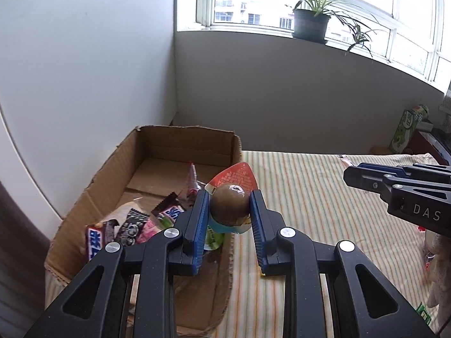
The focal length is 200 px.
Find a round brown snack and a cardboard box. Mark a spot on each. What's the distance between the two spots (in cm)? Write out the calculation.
Round brown snack: pixel (230, 209), depth ≈ 10.6 cm
Cardboard box: pixel (148, 165), depth ≈ 30.1 cm
Difference across the image ≈ 13.2 cm
Depth difference = 30.1 − 10.6 = 19.5 cm
Straight-line distance = √(difference across the image² + depth difference²) = √(13.2² + 19.5²) = 23.5 cm
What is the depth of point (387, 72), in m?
0.615
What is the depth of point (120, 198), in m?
0.242
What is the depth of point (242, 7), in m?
1.142
